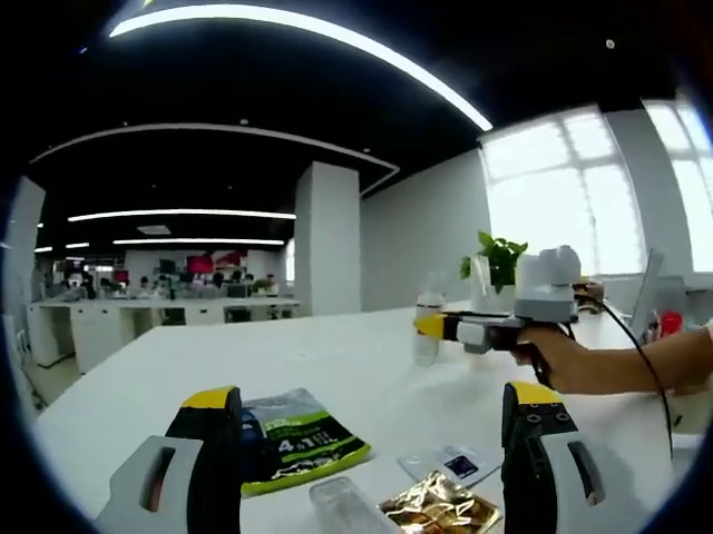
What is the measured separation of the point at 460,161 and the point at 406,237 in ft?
4.192

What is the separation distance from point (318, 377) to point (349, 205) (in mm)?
2958

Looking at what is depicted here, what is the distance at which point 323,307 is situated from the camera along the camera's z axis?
2.772 meters

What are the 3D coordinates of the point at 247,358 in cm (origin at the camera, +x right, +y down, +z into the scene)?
(-23.6, 15.4, 40.6)

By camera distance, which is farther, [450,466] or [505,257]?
[505,257]

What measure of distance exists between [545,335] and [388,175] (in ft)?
11.920

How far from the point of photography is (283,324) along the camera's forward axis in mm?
816

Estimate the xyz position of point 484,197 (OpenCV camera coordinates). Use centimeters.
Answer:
(127.2, -91.3, 224.3)

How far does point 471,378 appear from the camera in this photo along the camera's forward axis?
1.014 feet

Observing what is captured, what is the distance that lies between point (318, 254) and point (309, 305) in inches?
24.46

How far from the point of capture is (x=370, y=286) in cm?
379.5

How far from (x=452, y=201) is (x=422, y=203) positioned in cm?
48.1

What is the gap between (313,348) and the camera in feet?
1.671

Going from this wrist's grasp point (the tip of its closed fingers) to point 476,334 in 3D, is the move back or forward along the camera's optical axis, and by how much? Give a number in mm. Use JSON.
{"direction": "forward", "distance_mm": 91}

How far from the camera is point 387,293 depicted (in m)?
3.472

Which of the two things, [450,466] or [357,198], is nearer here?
[450,466]

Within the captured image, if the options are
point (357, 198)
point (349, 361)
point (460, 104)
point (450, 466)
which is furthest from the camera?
point (357, 198)

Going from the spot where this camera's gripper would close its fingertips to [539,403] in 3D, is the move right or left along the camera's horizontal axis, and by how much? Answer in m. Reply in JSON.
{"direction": "right", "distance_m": 0.078}

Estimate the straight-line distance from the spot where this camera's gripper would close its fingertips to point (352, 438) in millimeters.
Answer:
108

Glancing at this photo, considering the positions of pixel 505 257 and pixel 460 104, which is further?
pixel 460 104

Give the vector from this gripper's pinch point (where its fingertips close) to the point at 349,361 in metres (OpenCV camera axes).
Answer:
(-0.032, 0.101, 0.305)

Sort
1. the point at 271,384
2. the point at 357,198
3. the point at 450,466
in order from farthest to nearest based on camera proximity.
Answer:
the point at 357,198, the point at 271,384, the point at 450,466

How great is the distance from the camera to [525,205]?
1.871m

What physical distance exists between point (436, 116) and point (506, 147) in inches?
33.44

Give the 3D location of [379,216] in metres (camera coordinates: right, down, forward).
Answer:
(0.188, -1.031, 3.670)

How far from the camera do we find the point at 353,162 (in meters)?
3.043

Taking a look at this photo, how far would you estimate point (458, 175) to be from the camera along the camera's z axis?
249.9 cm
